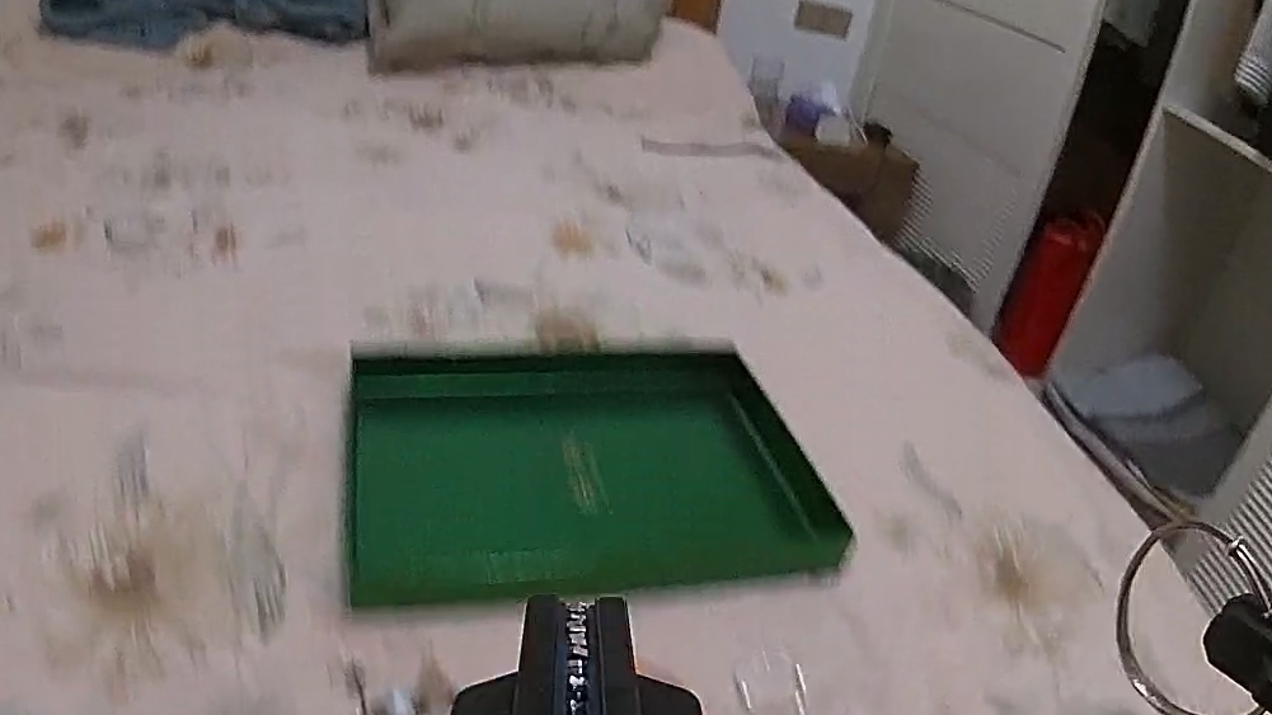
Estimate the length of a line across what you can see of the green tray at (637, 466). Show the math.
Physical size ≈ 31.3 cm
Opposite edges: (347, 481), (817, 475)
Size in the image = √((817 − 347)² + (481 − 475)²) = 470 px
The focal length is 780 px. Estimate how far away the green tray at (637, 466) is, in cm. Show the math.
Depth = focal length × physical size / size in the image = 780 × 31.3 / 470 = 51.9 cm
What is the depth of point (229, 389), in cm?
53.4
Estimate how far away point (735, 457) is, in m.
0.561
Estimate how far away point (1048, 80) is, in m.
1.284
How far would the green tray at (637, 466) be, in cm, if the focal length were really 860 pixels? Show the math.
Depth = focal length × physical size / size in the image = 860 × 31.3 / 470 = 57.3 cm
